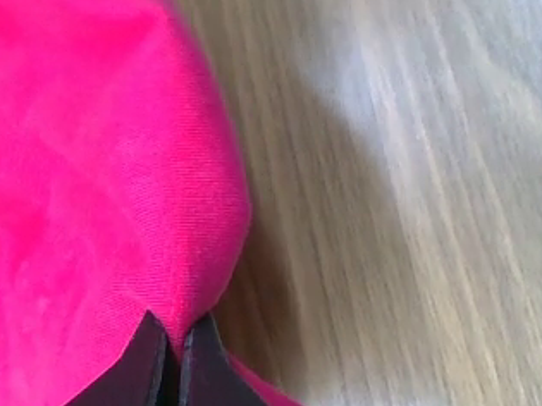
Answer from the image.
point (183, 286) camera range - 126mm
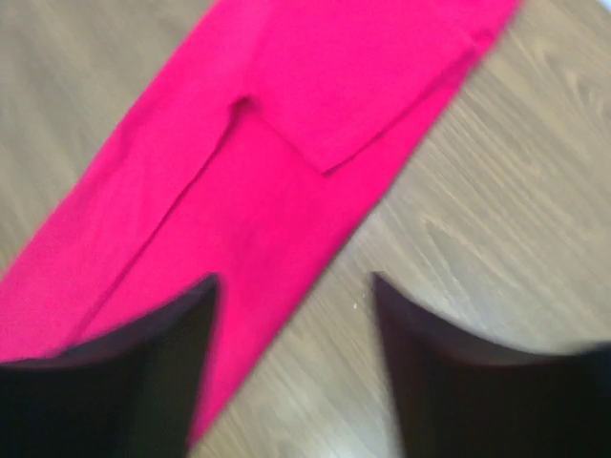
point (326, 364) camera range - 317mm
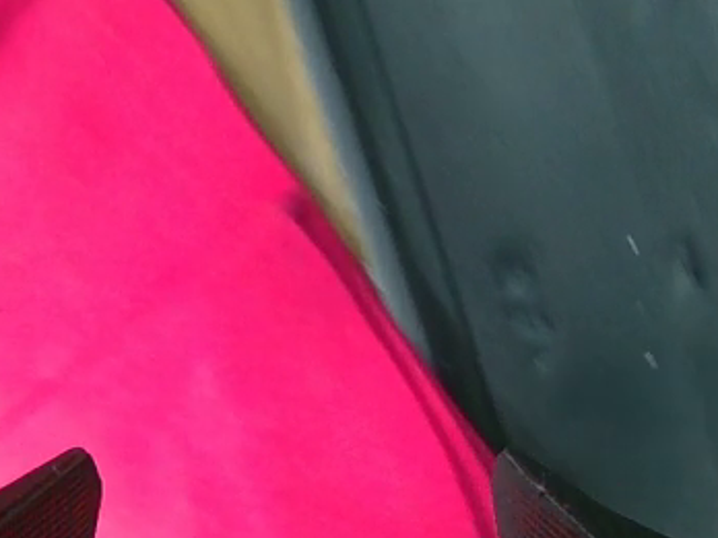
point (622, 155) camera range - 155mm
